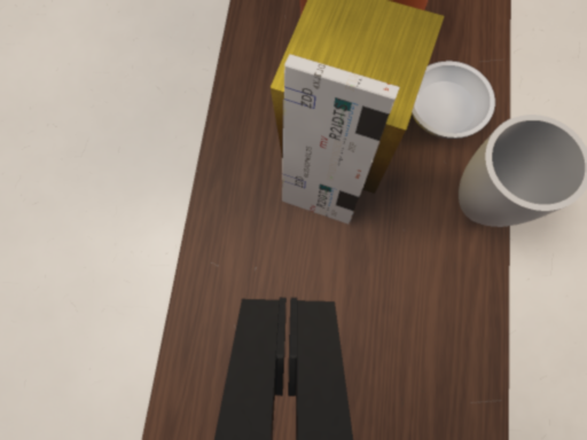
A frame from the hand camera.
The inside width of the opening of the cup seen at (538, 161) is 50 mm.
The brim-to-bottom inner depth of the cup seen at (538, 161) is 72 mm.
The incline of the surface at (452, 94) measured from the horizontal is 0 degrees.
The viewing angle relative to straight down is 15 degrees.
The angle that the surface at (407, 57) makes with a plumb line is 90 degrees.
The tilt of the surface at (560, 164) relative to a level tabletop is 88 degrees.
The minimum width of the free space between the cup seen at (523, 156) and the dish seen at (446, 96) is 22 mm.
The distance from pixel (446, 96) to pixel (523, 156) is 79 mm.
